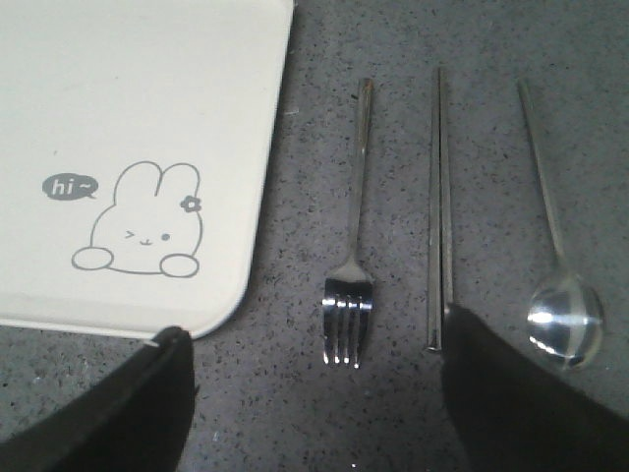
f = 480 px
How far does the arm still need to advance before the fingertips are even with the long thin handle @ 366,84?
23.1 centimetres or so.

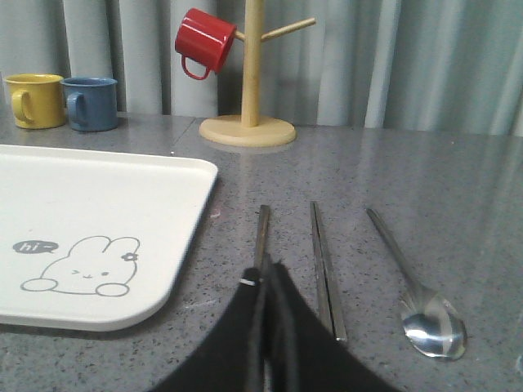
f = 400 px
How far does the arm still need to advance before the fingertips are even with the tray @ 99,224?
20.1 centimetres or so.

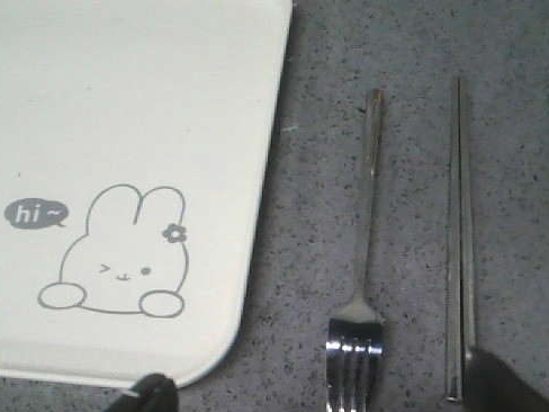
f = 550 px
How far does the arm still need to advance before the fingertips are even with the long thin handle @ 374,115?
22.0 centimetres or so.

